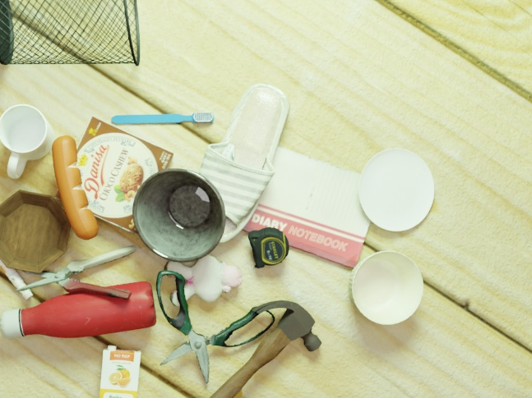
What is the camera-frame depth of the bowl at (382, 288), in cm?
119.6
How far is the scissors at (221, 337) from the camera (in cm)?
118.4
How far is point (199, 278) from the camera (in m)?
1.18
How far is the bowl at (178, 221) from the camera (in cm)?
115.3
